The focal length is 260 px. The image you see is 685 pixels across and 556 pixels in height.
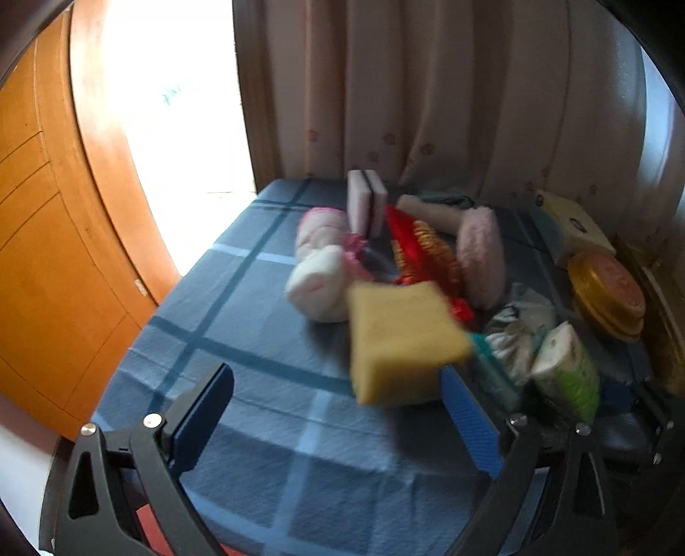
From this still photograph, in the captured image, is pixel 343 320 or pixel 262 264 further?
pixel 262 264

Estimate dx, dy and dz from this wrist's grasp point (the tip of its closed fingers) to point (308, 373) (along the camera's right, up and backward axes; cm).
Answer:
(-1.6, -1.7, -3.0)

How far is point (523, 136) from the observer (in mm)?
224

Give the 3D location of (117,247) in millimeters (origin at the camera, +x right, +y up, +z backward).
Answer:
(-843, 169, -745)

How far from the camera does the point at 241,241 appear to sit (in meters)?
0.252

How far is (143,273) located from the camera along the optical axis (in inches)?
35.97

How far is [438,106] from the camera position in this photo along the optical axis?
0.226 m

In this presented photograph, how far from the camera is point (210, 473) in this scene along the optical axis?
110 mm

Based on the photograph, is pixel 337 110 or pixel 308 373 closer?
pixel 308 373

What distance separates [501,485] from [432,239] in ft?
0.547

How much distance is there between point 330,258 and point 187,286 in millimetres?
137

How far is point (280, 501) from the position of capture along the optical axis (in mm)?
104

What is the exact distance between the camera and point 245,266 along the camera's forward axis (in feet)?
0.746

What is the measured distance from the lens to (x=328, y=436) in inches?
5.20

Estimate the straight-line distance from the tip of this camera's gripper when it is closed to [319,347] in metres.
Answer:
0.045

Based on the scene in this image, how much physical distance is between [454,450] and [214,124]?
2.213 feet

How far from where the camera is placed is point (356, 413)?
142 millimetres

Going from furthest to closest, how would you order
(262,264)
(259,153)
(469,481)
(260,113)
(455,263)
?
(259,153)
(260,113)
(262,264)
(455,263)
(469,481)

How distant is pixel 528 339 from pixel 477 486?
97 mm

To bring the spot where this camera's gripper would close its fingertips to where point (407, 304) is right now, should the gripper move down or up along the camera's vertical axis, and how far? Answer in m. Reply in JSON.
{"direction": "up", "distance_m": 0.028}

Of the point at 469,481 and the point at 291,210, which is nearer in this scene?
the point at 469,481

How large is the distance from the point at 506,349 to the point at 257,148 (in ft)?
1.415

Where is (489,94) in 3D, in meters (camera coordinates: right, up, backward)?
(0.183, 0.234, -0.203)

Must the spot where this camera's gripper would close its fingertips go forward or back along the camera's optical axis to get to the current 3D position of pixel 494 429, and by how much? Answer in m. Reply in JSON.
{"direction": "back", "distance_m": 0.069}

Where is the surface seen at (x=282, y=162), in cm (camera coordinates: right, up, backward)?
(-8.7, 21.3, -38.7)

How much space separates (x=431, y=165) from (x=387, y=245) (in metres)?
0.149

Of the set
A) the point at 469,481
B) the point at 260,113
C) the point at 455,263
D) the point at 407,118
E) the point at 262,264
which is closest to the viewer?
the point at 469,481
